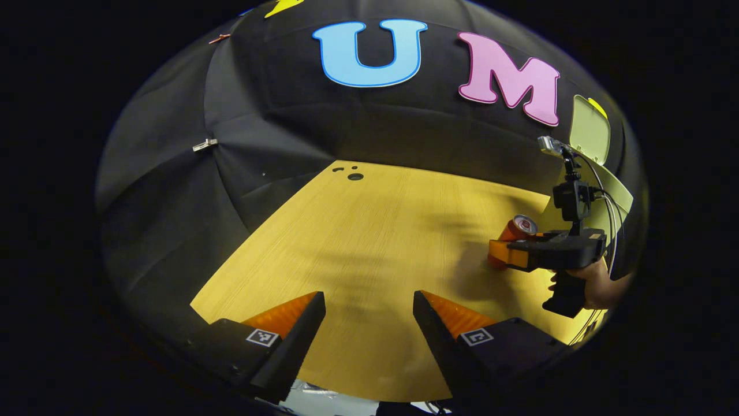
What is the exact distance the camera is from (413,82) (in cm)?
37.8

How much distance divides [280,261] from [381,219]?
25.1cm

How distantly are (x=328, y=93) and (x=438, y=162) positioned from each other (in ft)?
1.469

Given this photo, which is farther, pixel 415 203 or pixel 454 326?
pixel 415 203

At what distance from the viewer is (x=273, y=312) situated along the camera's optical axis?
10.4 centimetres

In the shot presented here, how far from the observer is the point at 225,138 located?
1.545 ft

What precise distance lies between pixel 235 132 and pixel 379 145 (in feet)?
1.776

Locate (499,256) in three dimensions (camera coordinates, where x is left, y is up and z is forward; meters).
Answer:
(-0.226, -0.084, 0.257)

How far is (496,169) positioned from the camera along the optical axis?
518 millimetres

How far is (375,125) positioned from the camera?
0.528 m

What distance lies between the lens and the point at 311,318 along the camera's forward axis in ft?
0.377

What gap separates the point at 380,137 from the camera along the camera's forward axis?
0.562 metres

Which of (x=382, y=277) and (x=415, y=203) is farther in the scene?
(x=415, y=203)

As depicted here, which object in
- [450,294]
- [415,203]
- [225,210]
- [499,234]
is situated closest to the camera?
[450,294]

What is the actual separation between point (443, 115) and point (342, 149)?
1.231 feet

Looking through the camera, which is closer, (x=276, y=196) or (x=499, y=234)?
(x=499, y=234)

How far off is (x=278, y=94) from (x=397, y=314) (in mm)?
774

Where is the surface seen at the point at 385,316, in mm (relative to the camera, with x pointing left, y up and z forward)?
(-25, -176, 242)

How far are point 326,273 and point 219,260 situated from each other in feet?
2.120

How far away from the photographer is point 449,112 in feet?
1.395

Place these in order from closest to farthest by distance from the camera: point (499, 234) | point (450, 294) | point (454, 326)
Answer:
point (454, 326) → point (450, 294) → point (499, 234)

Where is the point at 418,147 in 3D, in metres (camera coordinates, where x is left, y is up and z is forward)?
(-0.164, 0.249, 0.557)

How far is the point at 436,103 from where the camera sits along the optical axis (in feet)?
1.356
